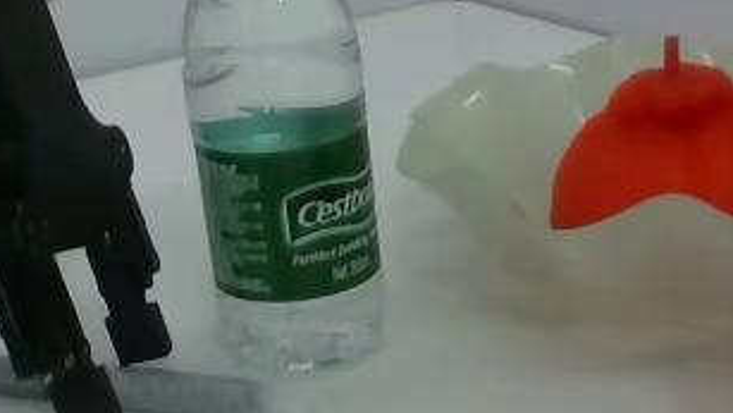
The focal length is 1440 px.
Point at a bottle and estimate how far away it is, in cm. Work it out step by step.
Location: (280, 118)
Edge pixels: (187, 111), (363, 92)
Size in the image = √((363 - 187)² + (111 - 92)²) = 177 px
Real size ≈ 5.8 cm
Distance = focal length · real size / size in the image = 1440 · 5.8 / 177 = 47.2 cm
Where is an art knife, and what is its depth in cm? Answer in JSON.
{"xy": [201, 395], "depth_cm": 46.7}
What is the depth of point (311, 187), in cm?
47.0
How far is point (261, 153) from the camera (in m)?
0.47
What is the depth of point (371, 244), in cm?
49.4
